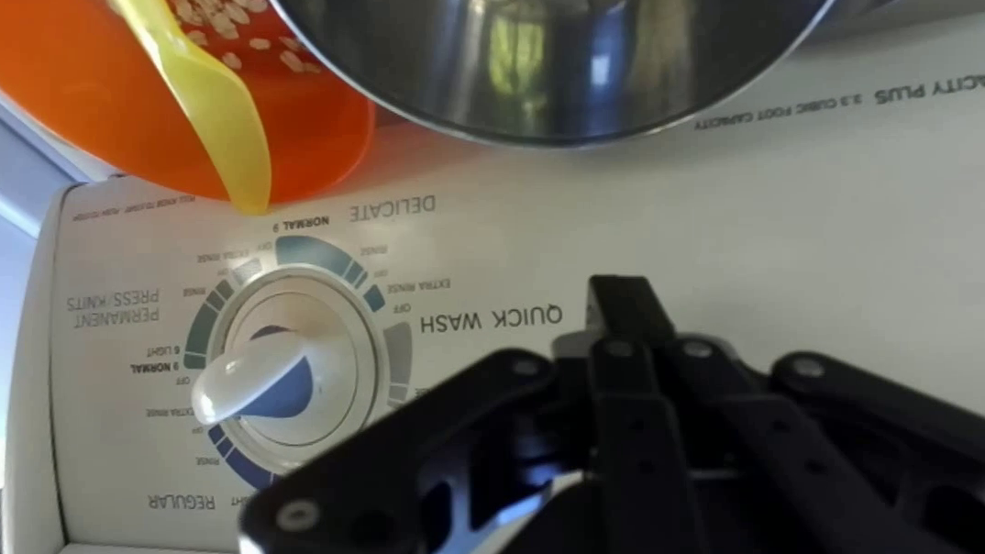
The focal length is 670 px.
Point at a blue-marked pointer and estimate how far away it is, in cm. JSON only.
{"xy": [287, 374], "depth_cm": 21.0}
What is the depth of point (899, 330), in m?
0.17
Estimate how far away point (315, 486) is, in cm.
8.9
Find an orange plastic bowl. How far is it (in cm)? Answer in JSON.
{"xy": [40, 81], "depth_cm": 21.2}
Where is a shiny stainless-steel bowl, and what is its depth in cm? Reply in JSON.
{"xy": [562, 53], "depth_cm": 16.7}
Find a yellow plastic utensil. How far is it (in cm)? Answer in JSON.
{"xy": [214, 112], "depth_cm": 19.8}
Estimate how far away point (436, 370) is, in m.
0.21
